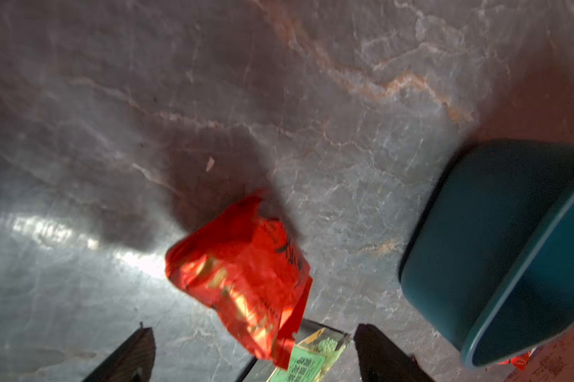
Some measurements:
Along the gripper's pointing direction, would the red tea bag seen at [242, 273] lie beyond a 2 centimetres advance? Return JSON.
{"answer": false}
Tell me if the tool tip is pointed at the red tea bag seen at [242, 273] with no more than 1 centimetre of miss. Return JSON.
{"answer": false}
